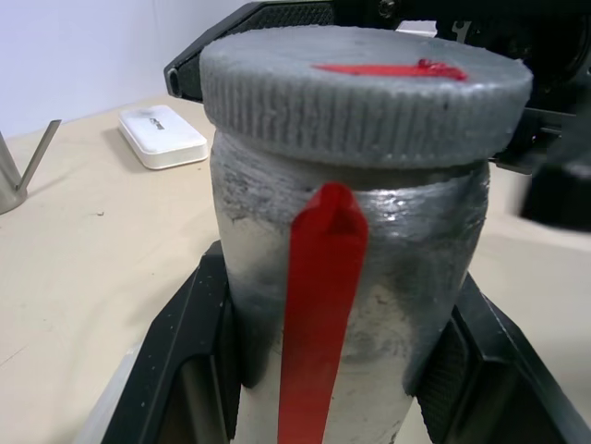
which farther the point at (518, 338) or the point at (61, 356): point at (61, 356)
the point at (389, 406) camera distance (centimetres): 7
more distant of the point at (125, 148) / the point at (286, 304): point at (125, 148)
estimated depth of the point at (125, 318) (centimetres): 25
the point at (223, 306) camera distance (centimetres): 6
